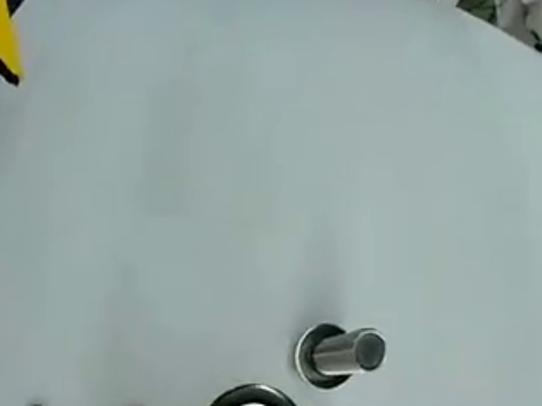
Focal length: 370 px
### depth of the spot at pixel (423, 349)
[a] 88.5 cm
[b] 54.2 cm
[c] 20.4 cm
[d] 33.2 cm
c

### I want to know how far the spot at pixel (302, 260) is from the camera.
[a] 21.4 cm
[b] 12.3 cm
a

### Does the camera see the spot at pixel (152, 12) from a shorter distance than the spot at pixel (503, 311)?
[a] No
[b] Yes
a

### depth of the spot at pixel (342, 97)
[a] 15.3 cm
[b] 28.1 cm
b

### Say how far the spot at pixel (423, 349) is from the spot at pixel (302, 260).
[a] 38.9 cm
[b] 9.7 cm
[c] 19.4 cm
b

### How far away does the spot at pixel (201, 261) sit from the point where this was shot?
[a] 20.2 cm
[b] 10.3 cm
a

